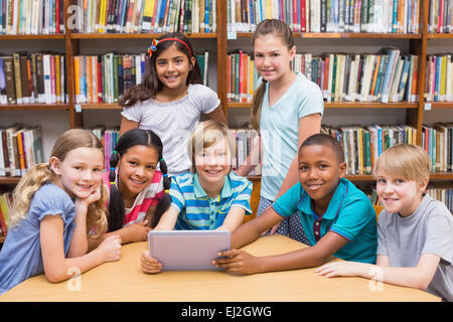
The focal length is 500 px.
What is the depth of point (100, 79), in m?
2.951
